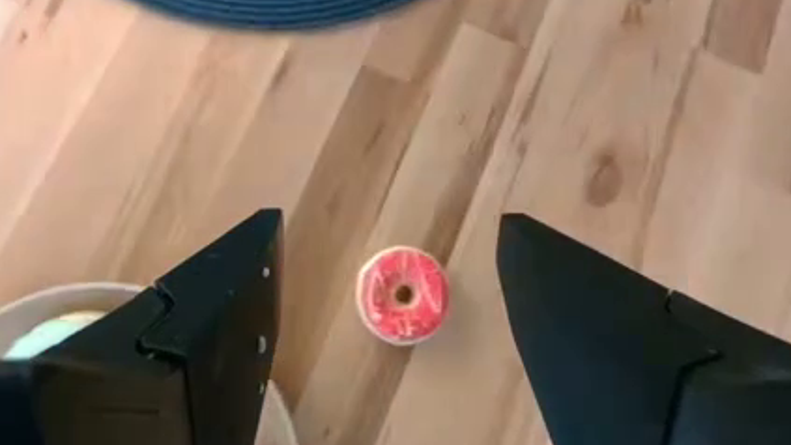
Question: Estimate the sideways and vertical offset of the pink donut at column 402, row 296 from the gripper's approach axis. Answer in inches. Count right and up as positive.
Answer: (0.7, -5.1)

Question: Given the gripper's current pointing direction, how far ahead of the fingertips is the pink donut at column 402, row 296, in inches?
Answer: 6.8

